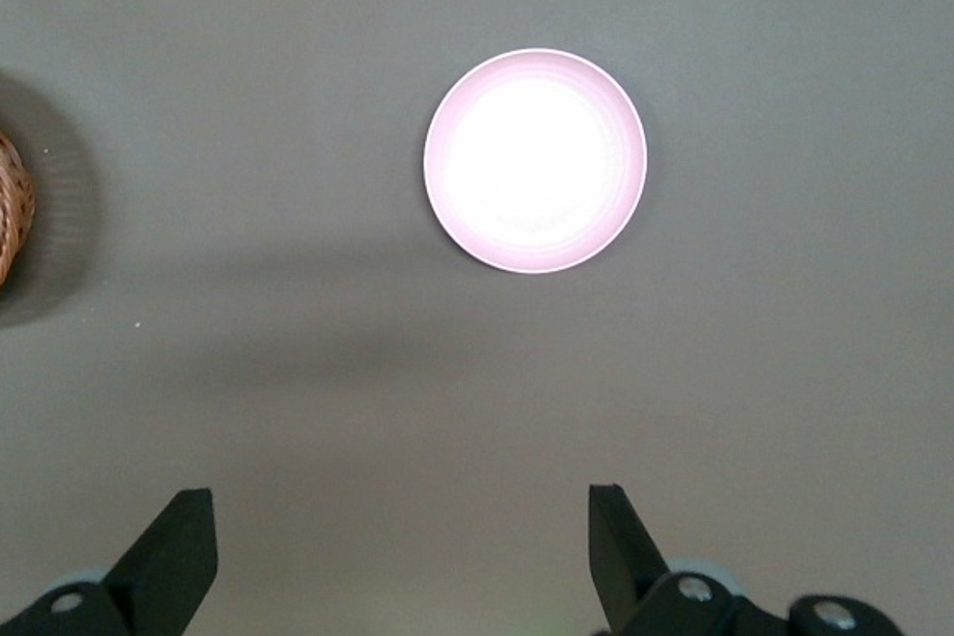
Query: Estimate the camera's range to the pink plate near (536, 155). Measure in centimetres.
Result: 57.5
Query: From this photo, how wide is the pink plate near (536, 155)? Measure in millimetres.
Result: 197
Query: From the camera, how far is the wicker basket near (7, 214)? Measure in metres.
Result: 0.539
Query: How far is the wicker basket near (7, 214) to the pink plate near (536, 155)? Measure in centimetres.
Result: 46.2
